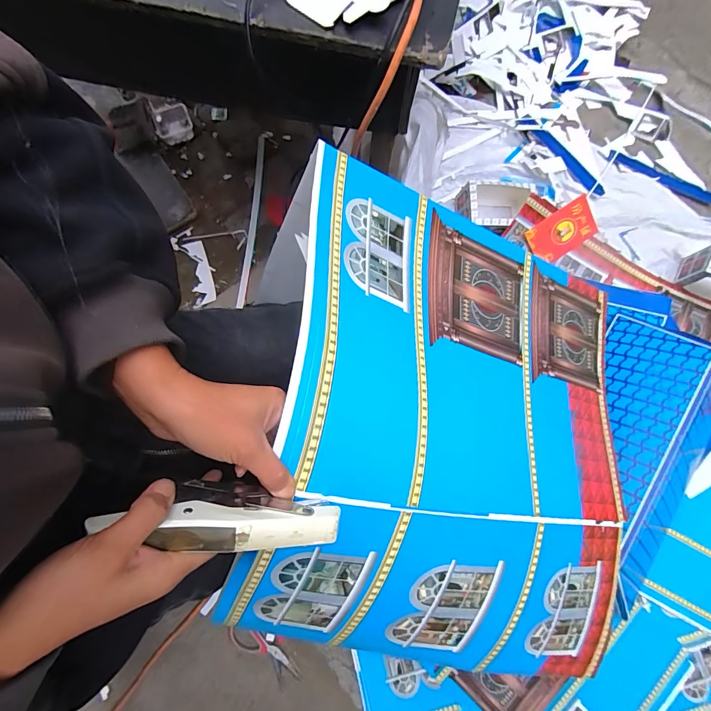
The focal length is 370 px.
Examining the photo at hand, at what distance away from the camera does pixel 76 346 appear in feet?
0.76

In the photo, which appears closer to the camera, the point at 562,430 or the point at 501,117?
the point at 562,430

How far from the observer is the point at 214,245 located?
2.981ft

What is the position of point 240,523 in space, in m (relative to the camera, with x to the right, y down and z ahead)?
(-0.080, 0.118, 0.262)

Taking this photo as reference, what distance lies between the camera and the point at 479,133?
95.0 cm

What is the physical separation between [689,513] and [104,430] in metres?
0.99

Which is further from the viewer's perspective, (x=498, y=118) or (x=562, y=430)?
(x=498, y=118)

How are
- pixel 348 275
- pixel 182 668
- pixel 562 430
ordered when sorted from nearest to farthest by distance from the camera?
pixel 348 275, pixel 562 430, pixel 182 668

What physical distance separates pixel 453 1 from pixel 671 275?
80.2 cm

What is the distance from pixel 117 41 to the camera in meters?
0.47

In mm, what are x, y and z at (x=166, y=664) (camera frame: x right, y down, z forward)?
(-329, 539, 645)

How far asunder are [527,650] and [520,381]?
0.32 meters

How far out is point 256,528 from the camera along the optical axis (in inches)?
10.39

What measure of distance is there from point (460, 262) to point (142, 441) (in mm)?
398

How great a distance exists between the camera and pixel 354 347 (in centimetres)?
35.7

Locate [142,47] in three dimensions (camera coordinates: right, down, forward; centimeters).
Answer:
(-26.2, -37.9, 46.9)

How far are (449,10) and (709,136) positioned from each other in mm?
1028

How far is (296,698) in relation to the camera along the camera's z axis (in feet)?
2.15

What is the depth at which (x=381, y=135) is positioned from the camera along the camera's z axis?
539 millimetres

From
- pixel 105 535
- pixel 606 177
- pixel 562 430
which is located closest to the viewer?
pixel 105 535

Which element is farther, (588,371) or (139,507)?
(588,371)

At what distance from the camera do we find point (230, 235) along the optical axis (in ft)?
3.00

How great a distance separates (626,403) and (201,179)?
42.25 inches
